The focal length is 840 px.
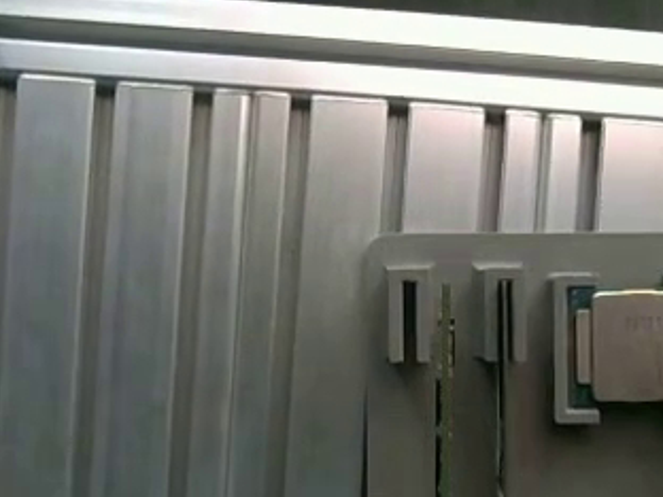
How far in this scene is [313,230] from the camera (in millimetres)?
344

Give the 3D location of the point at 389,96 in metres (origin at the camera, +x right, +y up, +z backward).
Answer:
(0.024, 0.062, -0.346)

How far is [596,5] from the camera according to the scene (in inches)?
46.64

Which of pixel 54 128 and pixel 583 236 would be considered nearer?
pixel 583 236

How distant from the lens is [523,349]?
1.012 ft

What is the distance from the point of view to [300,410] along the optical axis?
1.114 feet

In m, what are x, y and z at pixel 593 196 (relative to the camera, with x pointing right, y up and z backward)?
(0.109, 0.022, -0.342)

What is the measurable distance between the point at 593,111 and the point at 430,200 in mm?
77

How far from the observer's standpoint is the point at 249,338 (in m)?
0.34

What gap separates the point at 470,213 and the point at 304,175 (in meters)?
0.07

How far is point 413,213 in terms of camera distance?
1.122ft

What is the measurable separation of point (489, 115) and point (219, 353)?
14.8cm

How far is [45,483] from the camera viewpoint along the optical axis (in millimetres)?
344

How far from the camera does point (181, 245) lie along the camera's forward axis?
13.70 inches

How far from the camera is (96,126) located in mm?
356

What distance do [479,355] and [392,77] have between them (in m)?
0.12

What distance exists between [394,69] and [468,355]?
12.0 cm

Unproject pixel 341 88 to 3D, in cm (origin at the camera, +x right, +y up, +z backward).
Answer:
(0.5, 6.5, -34.7)

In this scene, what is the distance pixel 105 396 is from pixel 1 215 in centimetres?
8.5
